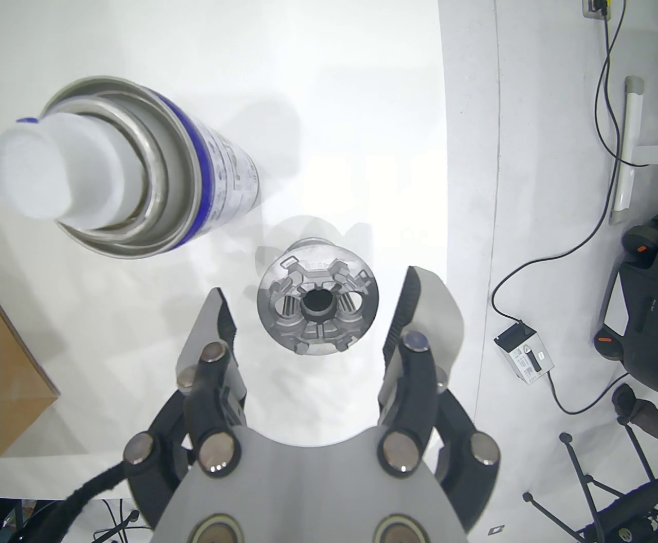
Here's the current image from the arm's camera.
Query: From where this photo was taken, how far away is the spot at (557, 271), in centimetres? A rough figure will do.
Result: Close to 83 centimetres.
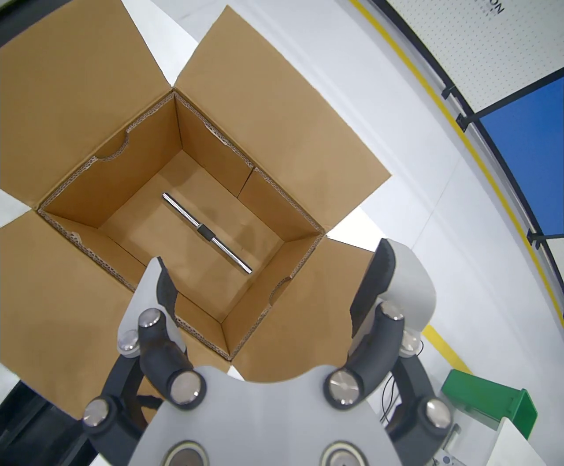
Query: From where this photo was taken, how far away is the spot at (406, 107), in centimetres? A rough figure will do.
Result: Close to 152 centimetres.
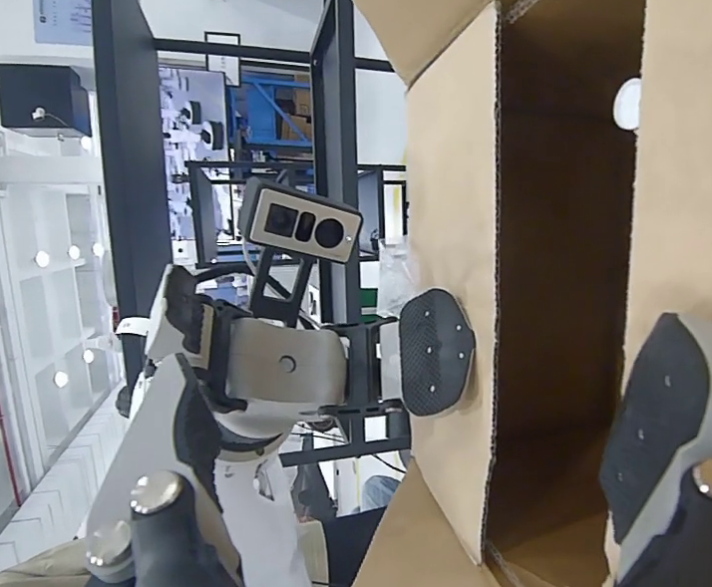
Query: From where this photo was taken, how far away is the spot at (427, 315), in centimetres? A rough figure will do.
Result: Close to 22 centimetres.
